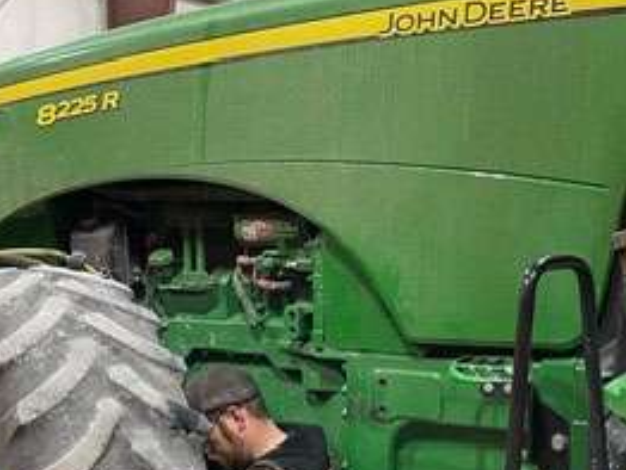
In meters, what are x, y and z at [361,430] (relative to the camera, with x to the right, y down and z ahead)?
(0.11, 0.43, 2.67)

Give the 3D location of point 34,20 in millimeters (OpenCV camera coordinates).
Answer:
(-2911, -2236, 12818)

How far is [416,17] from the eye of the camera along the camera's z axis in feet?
8.43

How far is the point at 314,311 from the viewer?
9.14 ft

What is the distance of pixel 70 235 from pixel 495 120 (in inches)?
54.7

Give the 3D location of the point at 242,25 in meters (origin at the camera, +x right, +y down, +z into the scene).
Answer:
(-0.16, -0.48, 2.84)

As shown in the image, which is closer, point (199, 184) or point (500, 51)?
point (500, 51)

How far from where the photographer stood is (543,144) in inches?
95.6

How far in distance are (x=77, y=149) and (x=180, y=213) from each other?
1.04 feet

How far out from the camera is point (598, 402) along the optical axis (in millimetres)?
2147

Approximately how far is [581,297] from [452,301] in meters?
0.41

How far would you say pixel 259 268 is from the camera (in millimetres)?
2903

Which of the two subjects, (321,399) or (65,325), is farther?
(321,399)

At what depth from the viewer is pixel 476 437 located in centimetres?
256

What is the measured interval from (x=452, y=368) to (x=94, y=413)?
768mm

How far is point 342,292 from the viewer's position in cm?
273

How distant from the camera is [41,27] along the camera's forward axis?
509 inches

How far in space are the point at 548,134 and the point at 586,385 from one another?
0.49 meters

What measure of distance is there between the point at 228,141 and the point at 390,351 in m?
0.62

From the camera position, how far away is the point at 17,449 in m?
2.20

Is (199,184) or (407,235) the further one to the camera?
(199,184)
